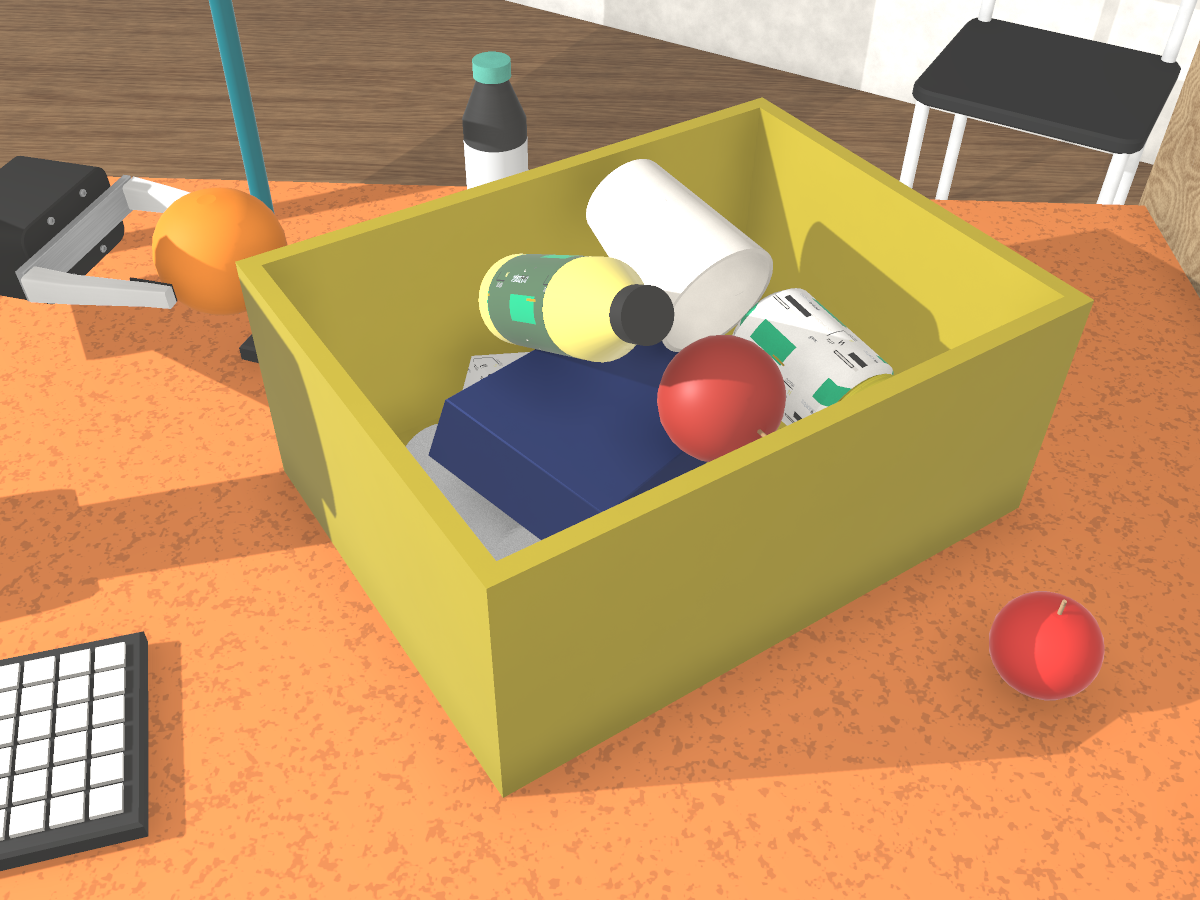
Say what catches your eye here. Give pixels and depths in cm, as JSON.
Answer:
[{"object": "cup", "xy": [679, 249], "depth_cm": 71.0}]

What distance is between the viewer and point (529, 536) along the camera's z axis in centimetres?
73.8

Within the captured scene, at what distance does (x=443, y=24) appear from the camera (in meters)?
3.575

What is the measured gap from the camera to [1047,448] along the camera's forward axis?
83.5cm

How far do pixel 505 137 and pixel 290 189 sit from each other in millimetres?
256

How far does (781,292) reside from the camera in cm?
72.0

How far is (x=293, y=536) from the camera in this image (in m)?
0.762

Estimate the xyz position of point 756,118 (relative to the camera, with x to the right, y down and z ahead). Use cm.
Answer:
(11.3, -24.0, 85.0)

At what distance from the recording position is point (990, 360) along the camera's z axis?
0.647 metres

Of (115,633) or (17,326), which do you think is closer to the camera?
(115,633)

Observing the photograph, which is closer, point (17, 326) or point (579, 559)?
point (579, 559)

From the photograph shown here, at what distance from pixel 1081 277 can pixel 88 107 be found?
2.899 meters

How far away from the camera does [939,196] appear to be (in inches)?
110.35

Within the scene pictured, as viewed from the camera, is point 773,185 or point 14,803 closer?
point 14,803

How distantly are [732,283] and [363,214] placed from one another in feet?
1.380

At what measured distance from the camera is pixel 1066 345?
689 mm

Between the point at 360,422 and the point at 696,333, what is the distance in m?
0.266

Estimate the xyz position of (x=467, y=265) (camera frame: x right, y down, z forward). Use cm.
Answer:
(-8.8, -12.2, 77.8)
